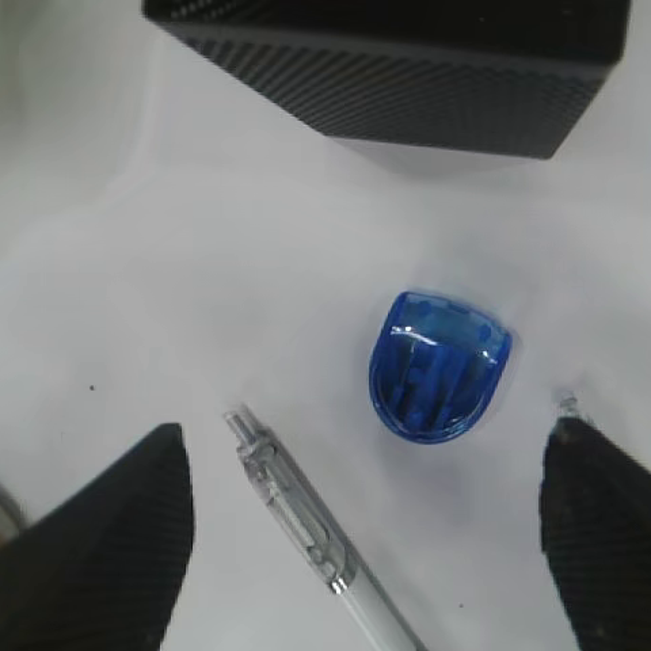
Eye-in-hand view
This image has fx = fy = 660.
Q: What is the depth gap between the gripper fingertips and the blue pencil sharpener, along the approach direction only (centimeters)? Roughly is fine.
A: 6 centimetres.
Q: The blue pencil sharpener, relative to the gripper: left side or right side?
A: Right.
